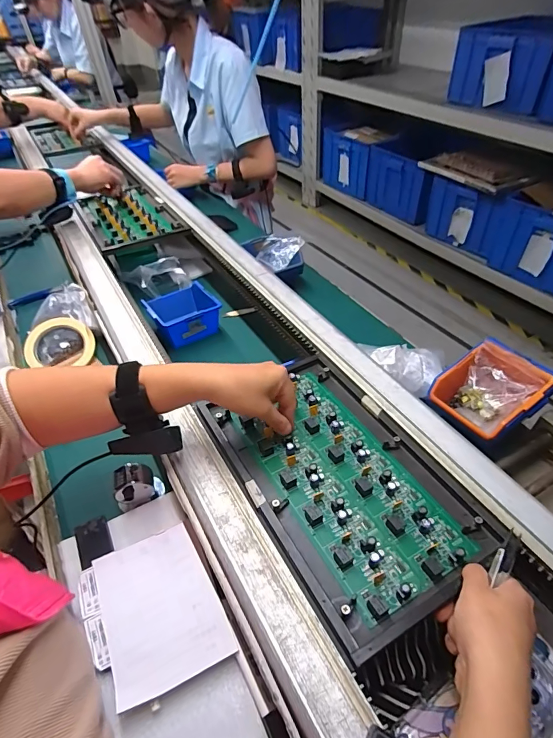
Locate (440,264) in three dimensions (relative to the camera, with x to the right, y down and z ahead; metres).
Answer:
(1.006, -0.608, 2.509)

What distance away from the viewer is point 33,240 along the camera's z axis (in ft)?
3.647

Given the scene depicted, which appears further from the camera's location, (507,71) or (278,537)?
(507,71)

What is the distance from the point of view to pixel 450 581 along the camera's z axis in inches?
12.72

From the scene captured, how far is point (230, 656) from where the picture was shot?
1.057 feet

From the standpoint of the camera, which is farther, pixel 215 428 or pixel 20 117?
pixel 20 117

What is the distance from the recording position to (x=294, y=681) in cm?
26.7

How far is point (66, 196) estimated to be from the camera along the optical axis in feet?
3.056

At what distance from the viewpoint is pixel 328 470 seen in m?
0.425

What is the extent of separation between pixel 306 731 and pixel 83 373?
13.91 inches

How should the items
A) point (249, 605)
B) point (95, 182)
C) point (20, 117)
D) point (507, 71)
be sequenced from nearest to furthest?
point (249, 605) < point (95, 182) < point (20, 117) < point (507, 71)

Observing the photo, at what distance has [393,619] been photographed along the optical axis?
0.986 feet

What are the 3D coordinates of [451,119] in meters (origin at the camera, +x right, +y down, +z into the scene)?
(0.898, -1.237, 2.187)

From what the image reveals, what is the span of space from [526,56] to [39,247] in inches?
78.14

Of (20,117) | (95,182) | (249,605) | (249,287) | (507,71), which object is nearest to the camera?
(249,605)

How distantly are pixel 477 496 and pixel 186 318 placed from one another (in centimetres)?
57.6

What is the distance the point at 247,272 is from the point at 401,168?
2175 millimetres

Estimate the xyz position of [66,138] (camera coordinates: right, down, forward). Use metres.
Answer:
(-0.817, -0.872, 1.714)

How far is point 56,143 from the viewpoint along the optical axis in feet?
5.563

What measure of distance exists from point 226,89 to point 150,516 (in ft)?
3.931

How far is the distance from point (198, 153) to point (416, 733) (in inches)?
60.38

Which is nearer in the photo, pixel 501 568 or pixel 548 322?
pixel 501 568

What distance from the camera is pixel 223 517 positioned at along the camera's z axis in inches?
14.70
